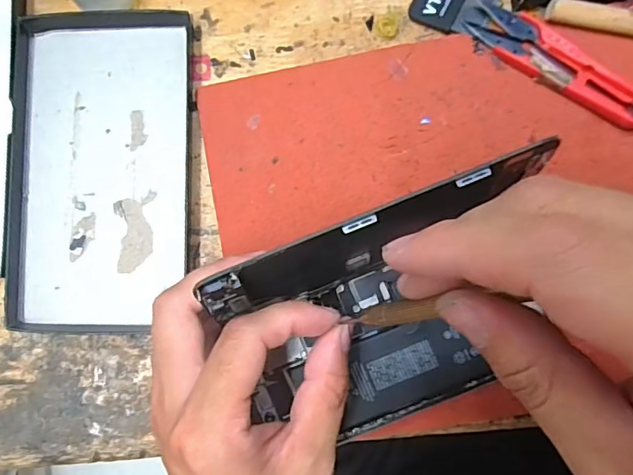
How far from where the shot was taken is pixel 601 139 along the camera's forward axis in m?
0.29

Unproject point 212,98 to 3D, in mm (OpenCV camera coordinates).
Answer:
(-60, -78, 280)

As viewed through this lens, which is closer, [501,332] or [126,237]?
[501,332]

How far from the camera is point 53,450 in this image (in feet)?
0.82

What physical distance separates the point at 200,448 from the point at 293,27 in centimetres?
23.0

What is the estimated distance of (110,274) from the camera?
0.26m

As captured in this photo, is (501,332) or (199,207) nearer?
(501,332)

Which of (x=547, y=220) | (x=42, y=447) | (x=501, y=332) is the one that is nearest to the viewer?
(x=547, y=220)

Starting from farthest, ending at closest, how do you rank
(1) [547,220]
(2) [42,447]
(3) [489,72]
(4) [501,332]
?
(3) [489,72], (2) [42,447], (4) [501,332], (1) [547,220]

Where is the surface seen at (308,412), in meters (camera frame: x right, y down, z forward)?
(-0.004, 0.074, 0.211)

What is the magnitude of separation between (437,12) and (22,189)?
0.25 meters

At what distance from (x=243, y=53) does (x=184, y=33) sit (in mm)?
36

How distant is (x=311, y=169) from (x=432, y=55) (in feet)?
0.30

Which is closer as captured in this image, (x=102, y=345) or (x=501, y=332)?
(x=501, y=332)

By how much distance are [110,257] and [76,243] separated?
2.1cm

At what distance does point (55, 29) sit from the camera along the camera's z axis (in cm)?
27.3

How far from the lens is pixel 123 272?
0.868 ft

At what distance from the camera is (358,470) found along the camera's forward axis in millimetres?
415

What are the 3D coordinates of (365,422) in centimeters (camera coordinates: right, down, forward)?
(2.4, 9.4, 25.5)

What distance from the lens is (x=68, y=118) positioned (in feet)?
0.89

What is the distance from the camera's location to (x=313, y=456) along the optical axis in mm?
208

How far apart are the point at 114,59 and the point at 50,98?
0.04 metres

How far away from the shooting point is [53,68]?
0.27 metres
